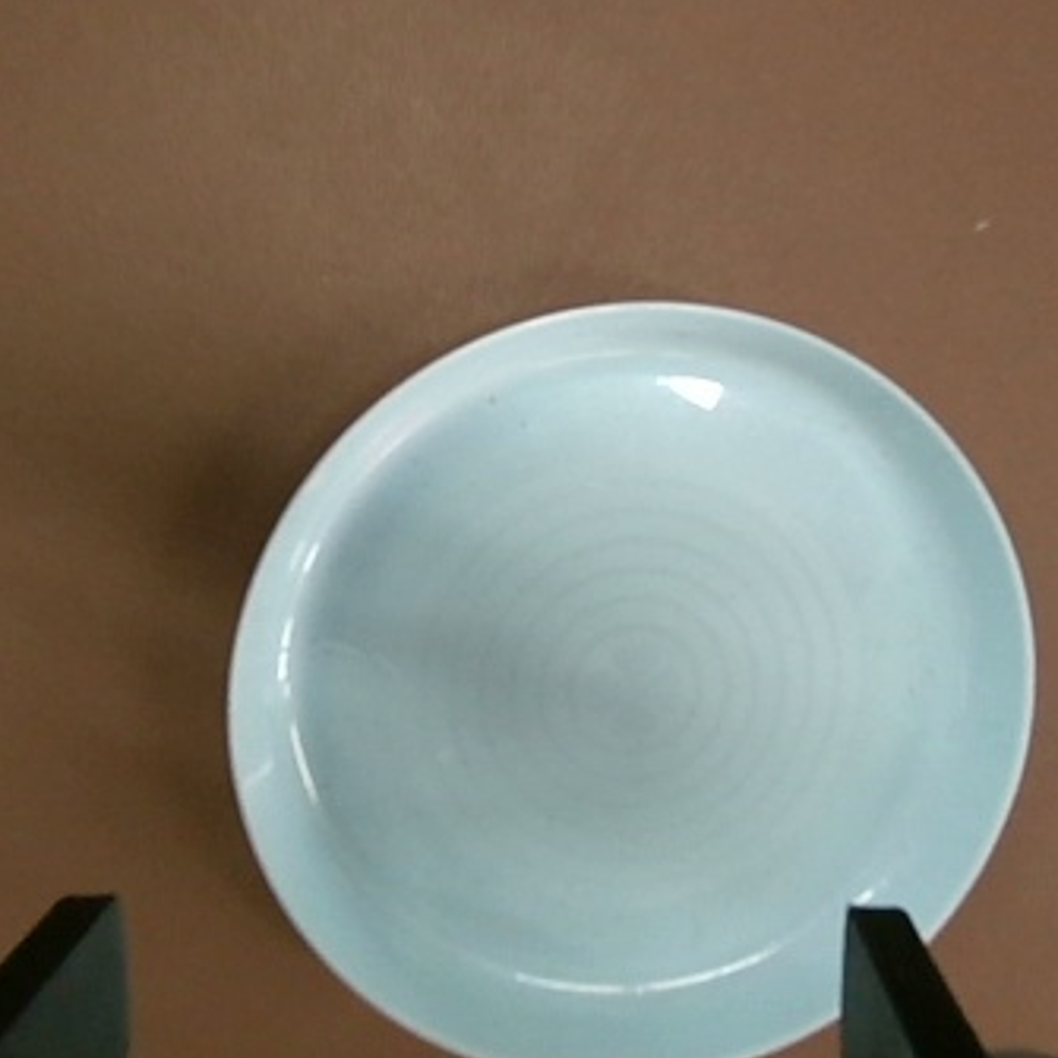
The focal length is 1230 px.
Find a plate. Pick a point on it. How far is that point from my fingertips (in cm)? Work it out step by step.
Where the fingertips would meet: pixel (495, 936), depth ≈ 16.4 cm
Plate: pixel (636, 677), depth ≈ 28.8 cm
Forward = object depth − fingertip depth = 28.8 − 16.4 = 12.4 cm
Right of the fingertips ≈ 2.5 cm
Down from the fingertips ≈ -1.6 cm
Total distance = √(forward² + right² + down²) = √(12.4² + 2.5² + (-1.6)²) = 12.8 cm
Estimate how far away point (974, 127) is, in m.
0.28
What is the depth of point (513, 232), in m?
0.27
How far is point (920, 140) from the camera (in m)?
0.28
